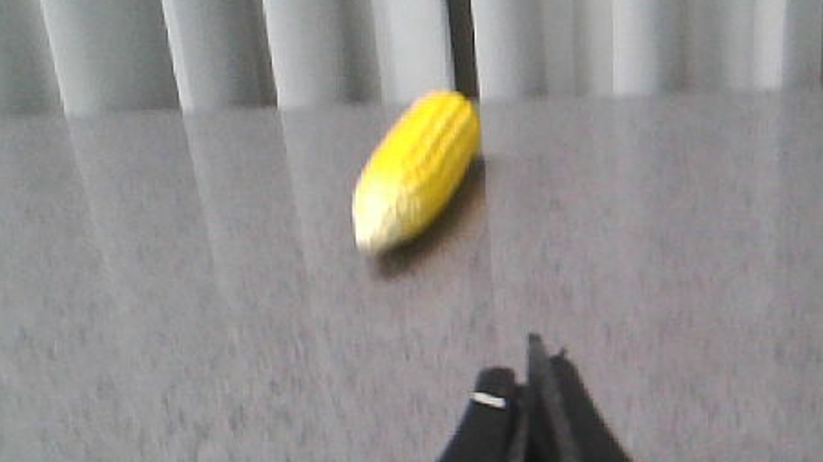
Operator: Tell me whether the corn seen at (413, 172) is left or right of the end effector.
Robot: left
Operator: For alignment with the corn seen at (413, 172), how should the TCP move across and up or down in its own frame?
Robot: 2.2in left, then 3.3in down
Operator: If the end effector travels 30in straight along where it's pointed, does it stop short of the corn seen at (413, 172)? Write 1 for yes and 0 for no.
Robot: 0
